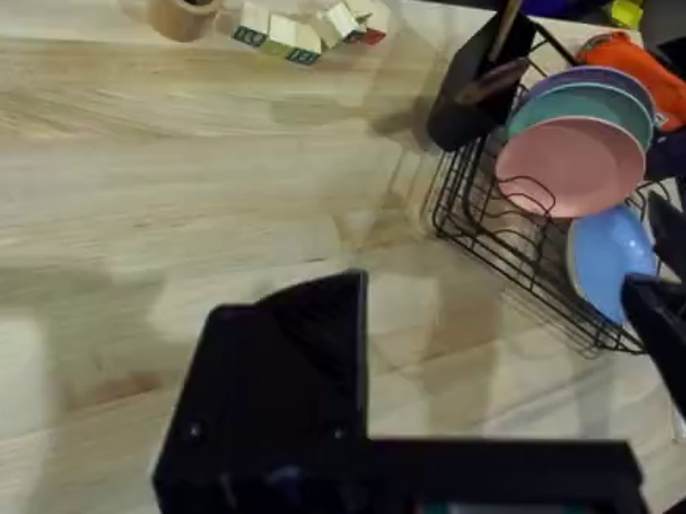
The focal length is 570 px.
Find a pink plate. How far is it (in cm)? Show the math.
Position in the image: (570, 165)
Opposite edges: (496, 166), (644, 166)
Size in pixels = 644 - 496 = 148 px
Real size ≈ 17.5 cm
Depth = focal length × real size / size in pixels = 570 × 17.5 / 148 = 67.4 cm
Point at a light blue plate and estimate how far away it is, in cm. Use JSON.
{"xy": [609, 239], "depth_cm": 82.3}
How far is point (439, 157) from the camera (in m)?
0.725
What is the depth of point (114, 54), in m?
0.532
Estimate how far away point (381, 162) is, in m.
0.676
